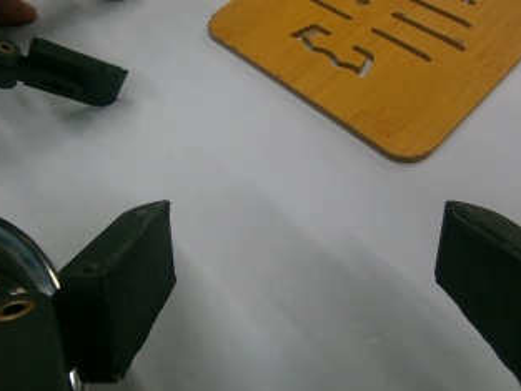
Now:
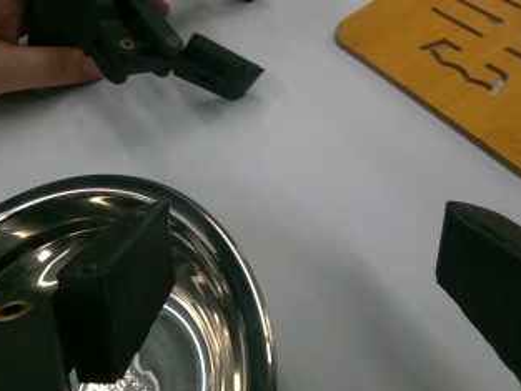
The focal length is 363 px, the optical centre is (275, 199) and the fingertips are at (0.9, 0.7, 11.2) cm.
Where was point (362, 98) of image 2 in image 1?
[235, 92]
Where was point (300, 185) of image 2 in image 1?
[172, 190]
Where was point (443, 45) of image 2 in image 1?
[313, 31]
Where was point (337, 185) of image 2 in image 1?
[210, 186]
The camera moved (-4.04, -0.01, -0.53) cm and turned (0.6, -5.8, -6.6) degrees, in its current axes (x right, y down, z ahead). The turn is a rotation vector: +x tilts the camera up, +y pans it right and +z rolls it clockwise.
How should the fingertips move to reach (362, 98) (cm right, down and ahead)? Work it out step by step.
Match in image 1: (235, 92)
Lens distortion: small
With the camera's turn undone = (235, 92) rotated by (-0.6, 5.8, 6.6) degrees = (284, 95)
Parallax in x = 284 - 362 = -78 px
Pixels from centre = 284 - 275 = 9 px
Depth = (focal length * move right - pixels from centre * move ahead) / parallax = (363 * (-4.04) - 9 * (-0.53)) / (-78) = (-1466.52 - (-4.77)) / (-78) = -1461.75 / (-78) = 18.7 cm
Right of the camera = (x - centre x) * depth / focal length = (362 - 275) * 18.7 / 363 = 4.5 cm
Down from the camera = (y - centre y) * depth / focal length = (98 - 199) * 18.7 / 363 = -5.2 cm
Offset = (right, down, depth) - fingertips = (4.5, -5.2, 18.7) - (0.9, 0.7, 11.2) = (3.6, -5.9, 7.5) cm
Would the fingertips close on that exact spot? no
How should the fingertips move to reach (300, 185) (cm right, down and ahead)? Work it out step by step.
Match in image 1: (172, 190)
Lens distortion: small
With the camera's turn undone = (172, 190) rotated by (-0.6, 5.8, 6.6) degrees = (212, 185)
Parallax in x = 212 - 300 = -88 px
Pixels from centre = 212 - 275 = -63 px
Depth = (focal length * move right - pixels from centre * move ahead) / parallax = (363 * (-4.04) - (-63) * (-0.53)) / (-88) = (-1466.52 - 33.39) / (-88) = -1499.91 / (-88) = 17.0 cm
Right of the camera = (x - centre x) * depth / focal length = (300 - 275) * 17.0 / 363 = 1.2 cm
Down from the camera = (y - centre y) * depth / focal length = (185 - 199) * 17.0 / 363 = -0.7 cm
Offset = (right, down, depth) - fingertips = (1.2, -0.7, 17.0) - (0.9, 0.7, 11.2) = (0.3, -1.4, 5.8) cm
Would the fingertips close on that exact spot? no
